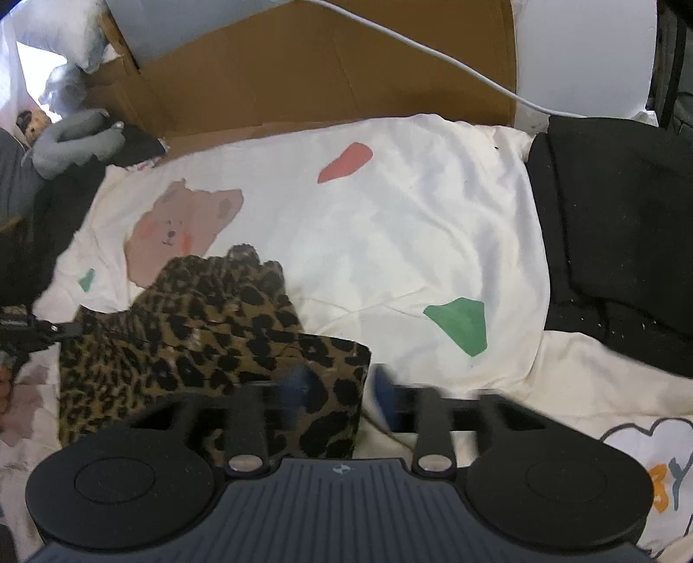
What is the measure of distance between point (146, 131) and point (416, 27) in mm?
763

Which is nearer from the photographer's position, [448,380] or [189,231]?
[448,380]

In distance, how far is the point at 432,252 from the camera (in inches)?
10.58

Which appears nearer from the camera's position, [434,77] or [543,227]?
[543,227]

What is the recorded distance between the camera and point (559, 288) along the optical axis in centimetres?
20.5

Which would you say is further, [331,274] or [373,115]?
[373,115]

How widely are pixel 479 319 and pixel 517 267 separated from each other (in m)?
0.057

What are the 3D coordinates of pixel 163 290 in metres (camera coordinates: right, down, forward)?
(-0.173, -0.006, 0.276)

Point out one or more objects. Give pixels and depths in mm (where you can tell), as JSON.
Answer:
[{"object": "printed bear", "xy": [182, 229], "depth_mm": 394}, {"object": "grey stuffed toy", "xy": [73, 143]}, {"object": "cream bedsheet", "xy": [390, 242], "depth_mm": 288}, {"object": "black clothing", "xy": [614, 225], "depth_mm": 193}, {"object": "white cable", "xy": [434, 52]}]

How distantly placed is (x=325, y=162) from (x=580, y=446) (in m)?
0.397

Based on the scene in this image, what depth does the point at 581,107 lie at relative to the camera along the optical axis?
0.906 ft

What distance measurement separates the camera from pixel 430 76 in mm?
345

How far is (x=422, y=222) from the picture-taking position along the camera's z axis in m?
0.289

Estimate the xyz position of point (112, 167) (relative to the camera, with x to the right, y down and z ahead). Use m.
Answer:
(-0.506, -0.281, 0.529)

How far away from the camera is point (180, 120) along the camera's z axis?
2.043 feet

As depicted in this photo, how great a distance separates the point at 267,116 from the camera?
1.743ft

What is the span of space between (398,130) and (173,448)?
413mm

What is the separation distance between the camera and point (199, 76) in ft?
1.618
